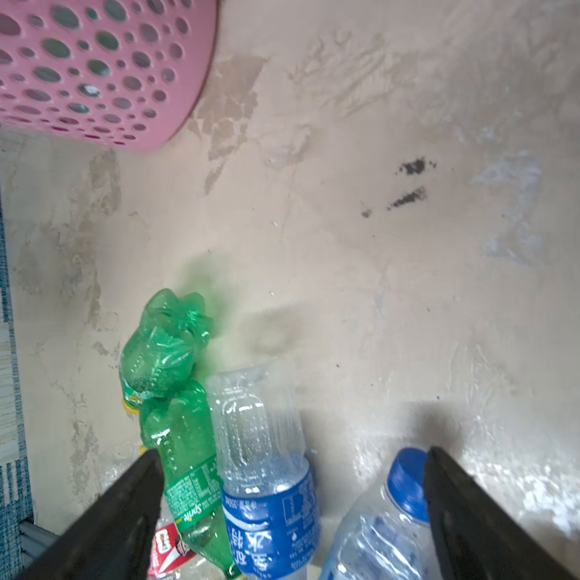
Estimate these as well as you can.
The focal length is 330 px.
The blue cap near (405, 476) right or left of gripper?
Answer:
right
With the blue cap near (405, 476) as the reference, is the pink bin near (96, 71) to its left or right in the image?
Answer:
left
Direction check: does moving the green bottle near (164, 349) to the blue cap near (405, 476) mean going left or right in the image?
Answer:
right
